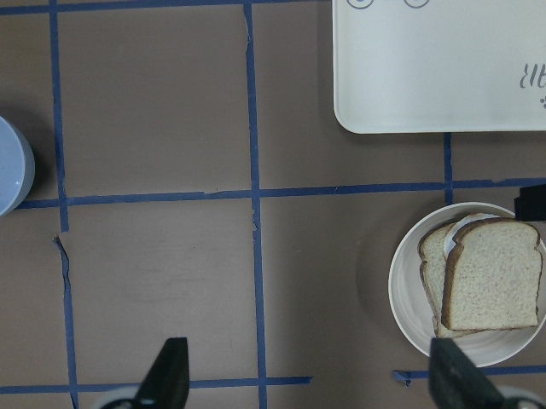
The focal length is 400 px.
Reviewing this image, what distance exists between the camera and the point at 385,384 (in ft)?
1.66

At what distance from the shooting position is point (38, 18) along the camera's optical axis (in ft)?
1.61

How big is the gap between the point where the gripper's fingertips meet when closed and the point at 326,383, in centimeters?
38.7

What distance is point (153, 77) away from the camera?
0.49 m

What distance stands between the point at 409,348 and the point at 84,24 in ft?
1.90

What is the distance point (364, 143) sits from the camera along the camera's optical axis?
1.624 feet

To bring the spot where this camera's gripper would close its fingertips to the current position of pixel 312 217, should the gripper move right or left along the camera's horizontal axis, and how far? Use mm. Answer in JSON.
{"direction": "right", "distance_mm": 35}

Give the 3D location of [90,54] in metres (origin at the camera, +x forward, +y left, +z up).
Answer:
(0.492, 0.231, 0.190)

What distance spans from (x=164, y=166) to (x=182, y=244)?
0.10 m

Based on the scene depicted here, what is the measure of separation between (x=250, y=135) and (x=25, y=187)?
0.898 feet

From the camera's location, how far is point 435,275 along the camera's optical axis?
1.588 feet

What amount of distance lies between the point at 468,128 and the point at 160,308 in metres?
0.45

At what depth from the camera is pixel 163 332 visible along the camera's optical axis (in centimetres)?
50.3

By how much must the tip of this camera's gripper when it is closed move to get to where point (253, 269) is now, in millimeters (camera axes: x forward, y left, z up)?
(340, 40, -23)

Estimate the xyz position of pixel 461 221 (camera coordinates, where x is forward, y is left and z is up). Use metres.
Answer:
(0.478, -0.224, -0.019)

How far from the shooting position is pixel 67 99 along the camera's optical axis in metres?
0.49

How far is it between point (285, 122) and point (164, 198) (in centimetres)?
18.0

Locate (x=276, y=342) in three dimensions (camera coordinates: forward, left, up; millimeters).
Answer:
(503, -2, -174)

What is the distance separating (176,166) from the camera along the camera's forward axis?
1.629ft

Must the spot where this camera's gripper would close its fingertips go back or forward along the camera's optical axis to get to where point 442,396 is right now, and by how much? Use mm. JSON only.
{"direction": "back", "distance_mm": 26}

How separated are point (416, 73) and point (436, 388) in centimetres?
43.4

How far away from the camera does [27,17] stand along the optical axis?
49.1 cm
